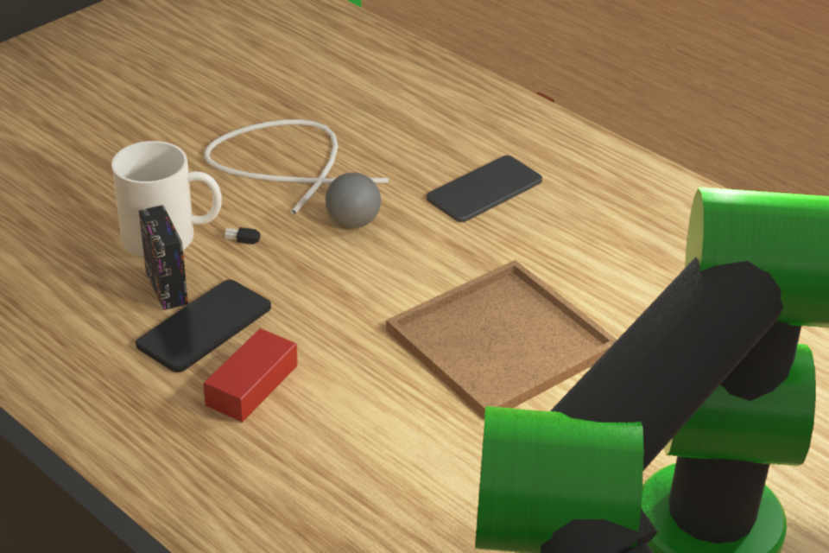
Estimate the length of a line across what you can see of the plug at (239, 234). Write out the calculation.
True span ≈ 4.3 cm
Edge pixels: (224, 233), (260, 237)
Span in the image = sqrt((260 - 224)^2 + (237 - 233)^2) = 36 px
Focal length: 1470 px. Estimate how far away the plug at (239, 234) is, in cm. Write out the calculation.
Depth = focal length * true span / span in the image = 1470 * 4.3 / 36 = 175.6 cm
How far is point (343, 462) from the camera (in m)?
1.466
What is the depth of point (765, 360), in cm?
121.7
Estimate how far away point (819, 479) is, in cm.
146.2
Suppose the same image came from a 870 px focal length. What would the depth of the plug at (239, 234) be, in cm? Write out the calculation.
Depth = focal length * true span / span in the image = 870 * 4.3 / 36 = 103.9 cm
